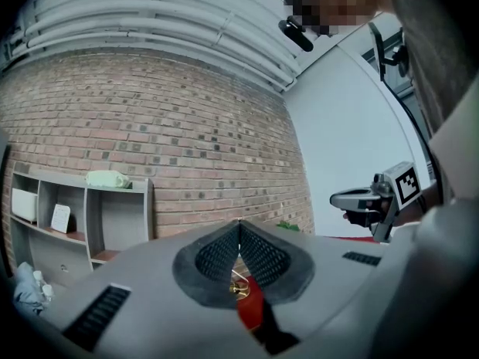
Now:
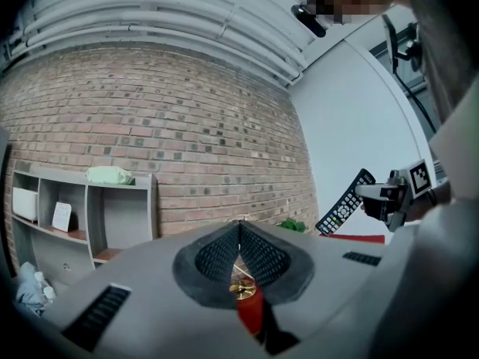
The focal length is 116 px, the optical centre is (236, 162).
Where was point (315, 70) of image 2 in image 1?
[309, 76]
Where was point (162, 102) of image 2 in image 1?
[159, 109]
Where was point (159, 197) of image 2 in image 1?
[155, 200]
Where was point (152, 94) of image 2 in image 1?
[149, 101]
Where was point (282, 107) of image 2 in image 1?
[276, 113]
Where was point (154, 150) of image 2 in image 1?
[150, 156]
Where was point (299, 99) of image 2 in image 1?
[293, 104]
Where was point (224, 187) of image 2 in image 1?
[218, 191]
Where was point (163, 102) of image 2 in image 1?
[159, 109]
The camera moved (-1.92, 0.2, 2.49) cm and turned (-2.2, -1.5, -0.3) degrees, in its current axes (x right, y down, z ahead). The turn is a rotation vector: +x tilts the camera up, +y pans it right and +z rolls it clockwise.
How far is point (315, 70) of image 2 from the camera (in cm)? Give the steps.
In image 1: (309, 76)
Lens distortion: too large to triangulate
Estimated depth ~ 113.2 cm
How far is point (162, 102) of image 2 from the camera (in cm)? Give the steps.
In image 1: (159, 109)
Lens distortion: too large to triangulate
Estimated depth ~ 59.2 cm
